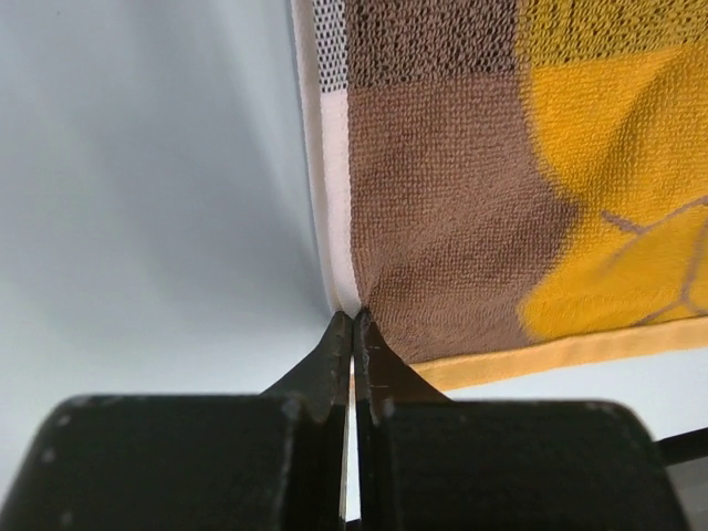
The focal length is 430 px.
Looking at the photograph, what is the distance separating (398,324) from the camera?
171 mm

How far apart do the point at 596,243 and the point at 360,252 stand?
0.299 ft

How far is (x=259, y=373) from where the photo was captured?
18.4cm

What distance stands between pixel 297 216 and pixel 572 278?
0.11 m

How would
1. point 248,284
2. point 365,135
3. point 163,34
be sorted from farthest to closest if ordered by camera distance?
point 248,284 > point 365,135 > point 163,34

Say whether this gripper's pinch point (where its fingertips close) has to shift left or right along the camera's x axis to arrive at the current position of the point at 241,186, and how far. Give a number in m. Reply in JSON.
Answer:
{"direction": "left", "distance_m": 0.033}

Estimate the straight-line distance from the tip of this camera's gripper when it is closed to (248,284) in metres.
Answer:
0.04

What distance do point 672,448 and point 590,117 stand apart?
0.23m

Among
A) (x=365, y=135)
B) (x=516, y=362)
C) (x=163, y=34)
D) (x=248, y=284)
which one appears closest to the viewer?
(x=163, y=34)

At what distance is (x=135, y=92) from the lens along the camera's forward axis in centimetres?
11.0

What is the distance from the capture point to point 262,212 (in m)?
0.14

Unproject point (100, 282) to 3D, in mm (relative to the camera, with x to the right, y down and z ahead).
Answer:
(-87, 5, 145)

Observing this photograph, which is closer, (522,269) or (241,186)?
(241,186)

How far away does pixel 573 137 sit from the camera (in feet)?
0.45

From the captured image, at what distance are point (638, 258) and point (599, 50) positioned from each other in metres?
0.09

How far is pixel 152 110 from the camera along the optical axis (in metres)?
0.11

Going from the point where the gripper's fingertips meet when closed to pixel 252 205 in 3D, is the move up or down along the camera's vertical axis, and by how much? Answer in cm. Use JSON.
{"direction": "up", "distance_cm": 3.8}

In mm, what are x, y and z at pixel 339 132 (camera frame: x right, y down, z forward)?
(-5, -40, 125)

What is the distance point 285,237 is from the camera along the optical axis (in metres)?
0.14

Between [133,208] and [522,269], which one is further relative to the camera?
[522,269]

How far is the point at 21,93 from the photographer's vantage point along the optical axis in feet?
0.35

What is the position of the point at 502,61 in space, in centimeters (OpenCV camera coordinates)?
(4.1, -5.8, 12.0)

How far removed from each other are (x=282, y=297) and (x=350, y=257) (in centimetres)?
3.1

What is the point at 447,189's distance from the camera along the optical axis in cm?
14.1

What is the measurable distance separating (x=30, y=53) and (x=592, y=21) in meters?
0.14

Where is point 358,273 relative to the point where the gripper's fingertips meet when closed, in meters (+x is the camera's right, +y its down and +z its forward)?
(0.002, -0.016, 0.006)
